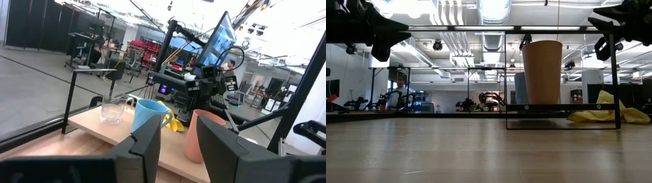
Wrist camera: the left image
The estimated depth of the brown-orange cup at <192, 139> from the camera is 0.45 m.
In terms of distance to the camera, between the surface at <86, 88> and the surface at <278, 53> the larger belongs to the surface at <278, 53>.
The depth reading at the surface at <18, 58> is 3.79 m.
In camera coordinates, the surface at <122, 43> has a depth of 5.11 m.
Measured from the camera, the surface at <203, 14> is 4.77 m away.
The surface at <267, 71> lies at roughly 4.55 m from the camera.
